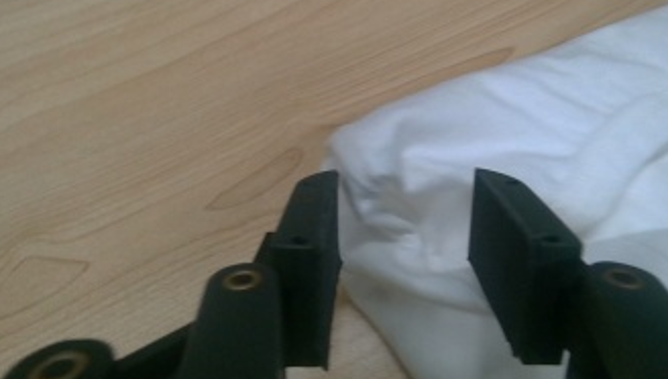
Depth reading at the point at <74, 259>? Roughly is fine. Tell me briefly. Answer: Approximately 14 cm.
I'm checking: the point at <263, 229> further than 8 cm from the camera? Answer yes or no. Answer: yes
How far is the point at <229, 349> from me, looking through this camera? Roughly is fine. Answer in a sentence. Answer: That's 6 cm.
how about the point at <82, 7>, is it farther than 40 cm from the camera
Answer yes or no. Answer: no
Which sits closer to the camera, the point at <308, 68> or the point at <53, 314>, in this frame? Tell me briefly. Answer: The point at <53, 314>, it seems.
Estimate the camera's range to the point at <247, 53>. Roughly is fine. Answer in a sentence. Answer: I'd say 18 cm.
